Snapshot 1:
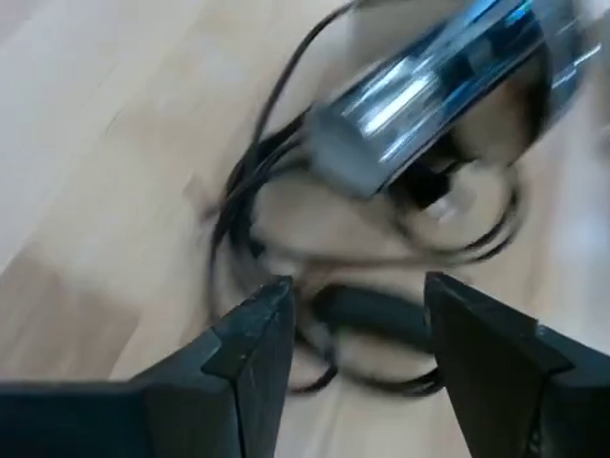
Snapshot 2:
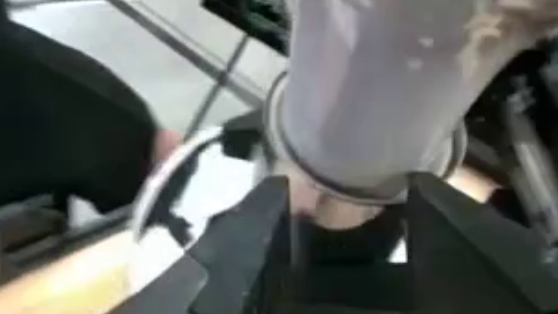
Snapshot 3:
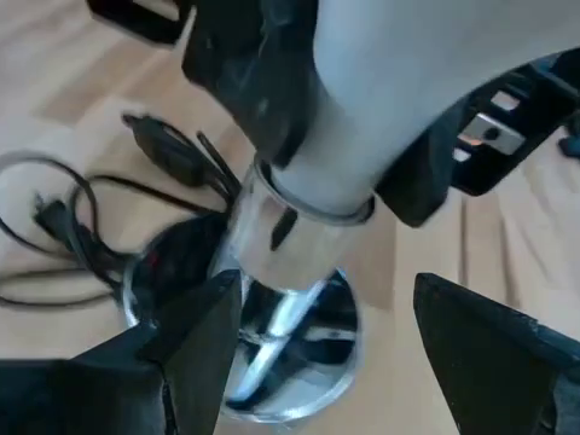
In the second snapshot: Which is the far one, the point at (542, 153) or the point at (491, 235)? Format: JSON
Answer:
{"answer": "point at (542, 153)"}
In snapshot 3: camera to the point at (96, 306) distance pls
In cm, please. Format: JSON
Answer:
{"answer_cm": 20.6}
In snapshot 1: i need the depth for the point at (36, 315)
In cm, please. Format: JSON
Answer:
{"answer_cm": 13.4}
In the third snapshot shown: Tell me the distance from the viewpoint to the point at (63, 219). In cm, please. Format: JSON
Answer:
{"answer_cm": 21.7}
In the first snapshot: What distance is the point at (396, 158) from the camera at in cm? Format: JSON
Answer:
{"answer_cm": 13.4}
